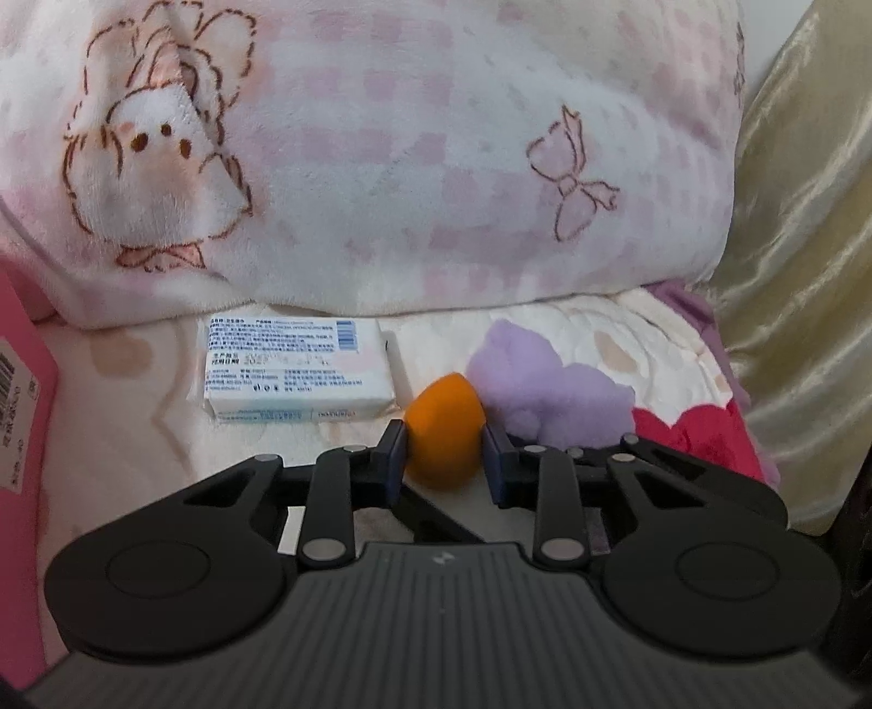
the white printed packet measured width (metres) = 0.04
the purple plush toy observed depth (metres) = 0.17
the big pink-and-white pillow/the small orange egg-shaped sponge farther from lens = big pink-and-white pillow
